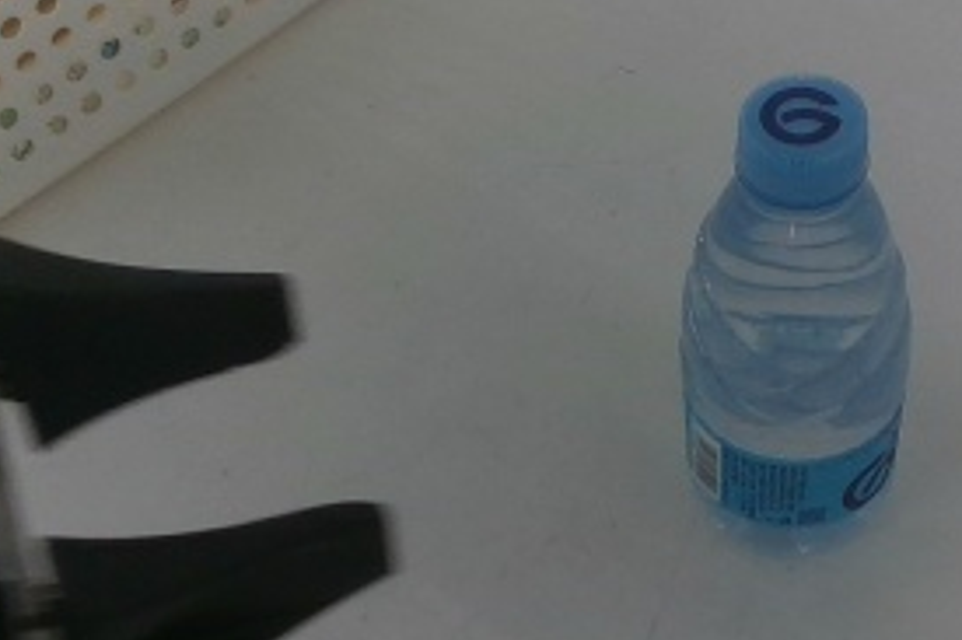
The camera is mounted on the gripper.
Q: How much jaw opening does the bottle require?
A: About 6.3 centimetres.
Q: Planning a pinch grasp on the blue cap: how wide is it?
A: About 3.1 centimetres.
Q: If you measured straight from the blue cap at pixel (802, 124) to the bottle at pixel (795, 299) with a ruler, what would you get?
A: About 4.8 centimetres.
